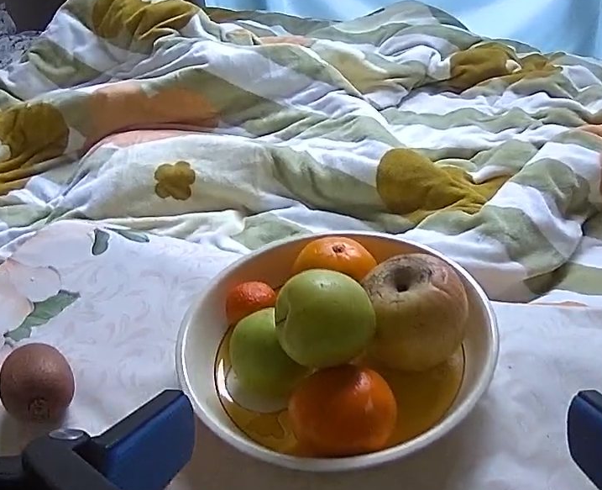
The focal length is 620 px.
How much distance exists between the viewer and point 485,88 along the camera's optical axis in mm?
1091

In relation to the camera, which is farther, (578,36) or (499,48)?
(578,36)

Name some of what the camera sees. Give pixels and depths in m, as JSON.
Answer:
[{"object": "brownish apple", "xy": [419, 309], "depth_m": 0.345}]

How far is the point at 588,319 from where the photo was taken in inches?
16.44

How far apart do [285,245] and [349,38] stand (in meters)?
0.933

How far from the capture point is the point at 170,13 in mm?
1145

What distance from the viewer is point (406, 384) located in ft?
1.229

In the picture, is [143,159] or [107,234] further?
[143,159]

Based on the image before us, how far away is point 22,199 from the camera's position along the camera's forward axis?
39.07 inches

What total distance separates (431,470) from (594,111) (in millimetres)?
812

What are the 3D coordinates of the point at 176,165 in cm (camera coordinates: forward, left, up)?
(90.7, 18.4, 11.7)

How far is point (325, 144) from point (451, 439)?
2.075 ft

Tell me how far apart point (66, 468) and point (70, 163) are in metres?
1.062

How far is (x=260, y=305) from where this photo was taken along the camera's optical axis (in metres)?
0.407

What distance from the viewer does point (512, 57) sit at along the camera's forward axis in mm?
1166

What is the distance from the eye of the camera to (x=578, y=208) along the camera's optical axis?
769 millimetres

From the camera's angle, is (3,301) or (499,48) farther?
(499,48)

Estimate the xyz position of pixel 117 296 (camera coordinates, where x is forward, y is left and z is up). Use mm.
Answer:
(481, 146, -40)
